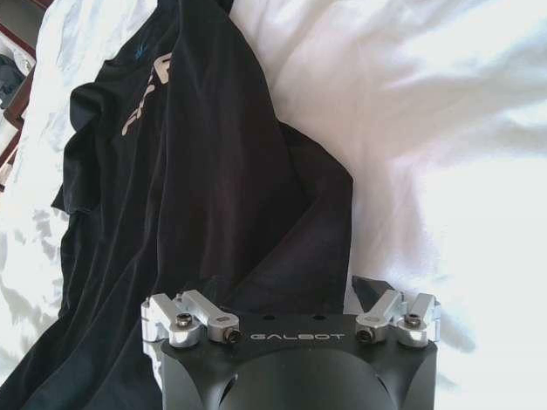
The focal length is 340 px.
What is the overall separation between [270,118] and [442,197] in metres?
0.157

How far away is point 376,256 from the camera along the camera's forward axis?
211 mm

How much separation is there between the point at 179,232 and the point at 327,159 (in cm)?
15.6

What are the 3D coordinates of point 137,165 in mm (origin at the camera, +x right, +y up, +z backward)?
(-172, 50, -428)

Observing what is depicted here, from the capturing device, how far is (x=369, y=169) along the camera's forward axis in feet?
0.760

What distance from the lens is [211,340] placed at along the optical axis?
0.394ft

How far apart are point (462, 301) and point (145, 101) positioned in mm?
449

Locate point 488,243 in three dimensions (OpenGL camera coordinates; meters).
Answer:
(0.108, -0.019, -0.171)

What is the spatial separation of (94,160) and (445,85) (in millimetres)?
497

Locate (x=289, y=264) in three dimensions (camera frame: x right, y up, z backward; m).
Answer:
(0.010, -0.039, -0.226)

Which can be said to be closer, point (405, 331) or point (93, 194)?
point (405, 331)

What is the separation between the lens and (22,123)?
1.697 meters

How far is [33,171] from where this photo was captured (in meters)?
0.724

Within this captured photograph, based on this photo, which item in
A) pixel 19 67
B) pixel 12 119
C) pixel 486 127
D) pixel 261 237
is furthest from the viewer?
pixel 19 67

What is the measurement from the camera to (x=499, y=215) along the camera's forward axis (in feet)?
0.563

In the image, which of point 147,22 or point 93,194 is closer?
point 93,194

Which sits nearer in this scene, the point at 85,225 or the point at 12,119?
the point at 85,225

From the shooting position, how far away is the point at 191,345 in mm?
119

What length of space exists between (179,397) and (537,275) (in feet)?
0.526

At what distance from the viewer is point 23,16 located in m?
2.624

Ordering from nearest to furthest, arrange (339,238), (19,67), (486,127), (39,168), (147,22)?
(486,127) < (339,238) < (147,22) < (39,168) < (19,67)

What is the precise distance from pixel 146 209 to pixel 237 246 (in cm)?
17.5

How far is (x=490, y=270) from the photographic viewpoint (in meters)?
0.168
